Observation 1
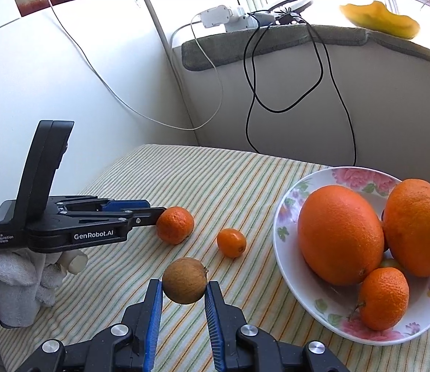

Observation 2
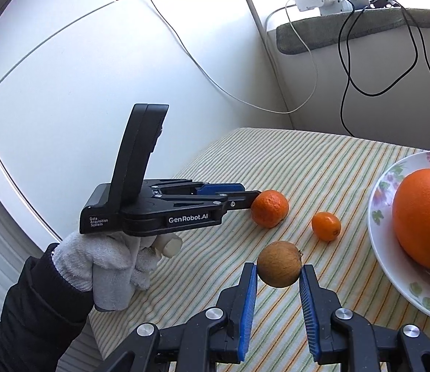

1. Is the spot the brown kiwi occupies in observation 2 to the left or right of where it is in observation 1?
Right
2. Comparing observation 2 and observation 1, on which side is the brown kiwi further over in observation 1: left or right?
Left
